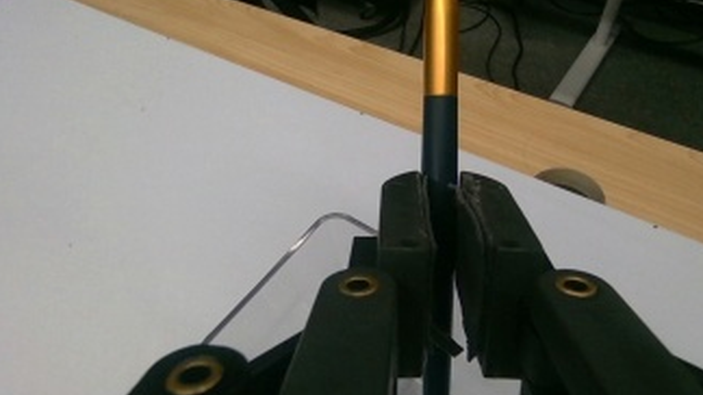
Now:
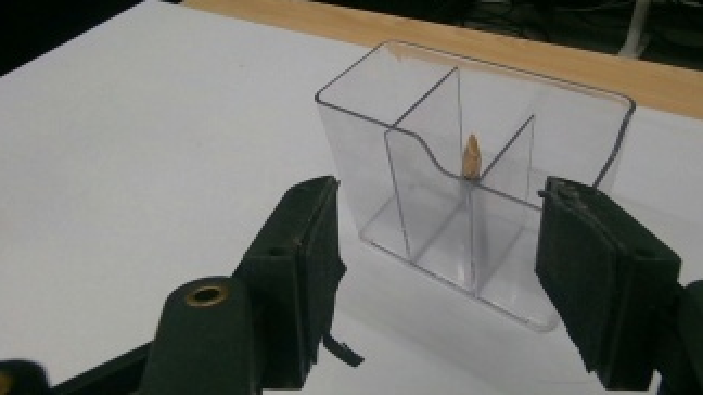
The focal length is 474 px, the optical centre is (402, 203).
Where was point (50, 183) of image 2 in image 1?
out of view
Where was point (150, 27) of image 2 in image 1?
[25, 29]
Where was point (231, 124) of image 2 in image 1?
[118, 210]
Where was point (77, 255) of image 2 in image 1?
out of view
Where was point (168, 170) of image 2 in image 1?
[19, 287]
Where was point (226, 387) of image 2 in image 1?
on the gripper
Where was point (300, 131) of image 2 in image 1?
[214, 230]
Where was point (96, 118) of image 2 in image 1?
out of view
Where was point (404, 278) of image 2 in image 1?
out of view
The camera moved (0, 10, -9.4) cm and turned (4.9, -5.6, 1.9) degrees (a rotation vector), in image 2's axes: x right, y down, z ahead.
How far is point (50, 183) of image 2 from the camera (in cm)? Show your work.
Match in image 1: out of view, so can't triangulate
Estimated depth ≈ 36.9 cm
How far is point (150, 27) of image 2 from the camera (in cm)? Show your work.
Match in image 1: (25, 29)
Lens distortion: small
With the camera's turn undone = (25, 29) rotated by (-4.9, 5.6, -1.9) degrees = (99, 94)
Parallax in y = 94 - 27 = 67 px
Pixels from centre = 94 - 203 = -109 px
Depth = (focal length · move down - pixels from centre · move ahead) / parallax = (474 · 10 - (-109) · (-9.4)) / 67 = (4740 - 1024.6) / 67 = 3715.4 / 67 = 55.5 cm
